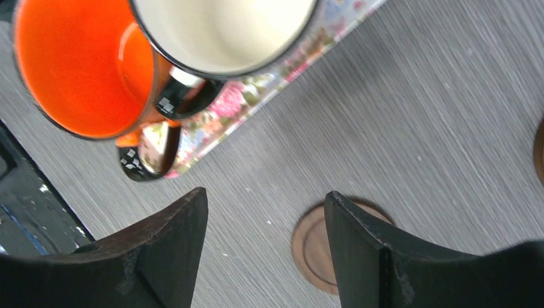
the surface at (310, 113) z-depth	8.9 in
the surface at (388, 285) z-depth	2.7 in
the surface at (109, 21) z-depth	8.1 in
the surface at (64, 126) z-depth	6.6 in
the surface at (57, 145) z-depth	11.0 in
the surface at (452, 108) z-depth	8.1 in
